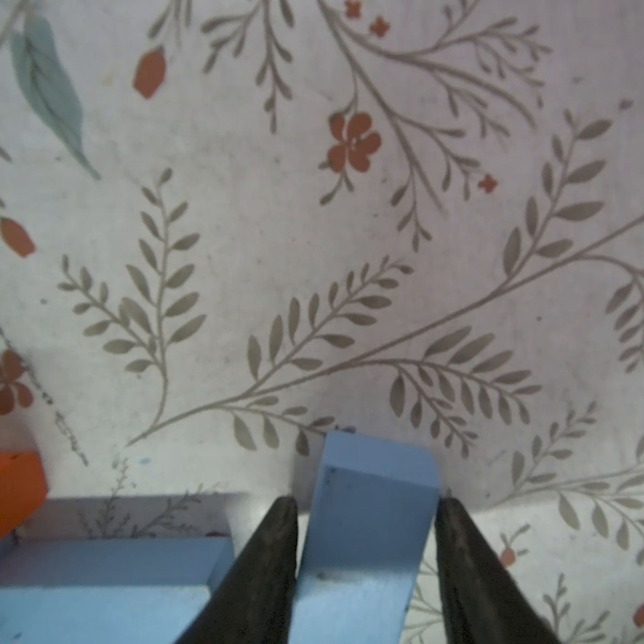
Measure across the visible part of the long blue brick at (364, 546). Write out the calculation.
Actual span ≈ 2.8 cm
Opposite edges: (306, 535), (421, 558)
Span in pixels = √((421 − 306)² + (558 − 535)²) = 117 px
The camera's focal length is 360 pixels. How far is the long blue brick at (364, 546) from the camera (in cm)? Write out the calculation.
Distance from the camera = focal length × actual span / span in pixels = 360 × 2.8 / 117 = 8.6 cm
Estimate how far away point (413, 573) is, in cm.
8.6
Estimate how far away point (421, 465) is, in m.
0.090
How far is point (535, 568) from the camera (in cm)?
10.3
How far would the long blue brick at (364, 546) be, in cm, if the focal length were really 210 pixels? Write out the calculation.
Distance from the camera = focal length × actual span / span in pixels = 210 × 2.8 / 117 = 5.0 cm
